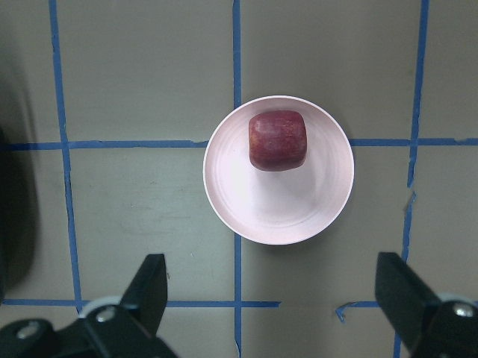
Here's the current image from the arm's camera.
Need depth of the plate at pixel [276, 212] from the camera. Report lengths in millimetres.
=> It's roughly 486 millimetres from the lens.
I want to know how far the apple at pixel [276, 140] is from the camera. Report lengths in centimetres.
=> About 39.5 centimetres from the camera.
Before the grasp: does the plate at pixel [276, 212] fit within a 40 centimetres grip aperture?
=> yes
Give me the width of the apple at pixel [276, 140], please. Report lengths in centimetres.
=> I'd put it at 6.6 centimetres.
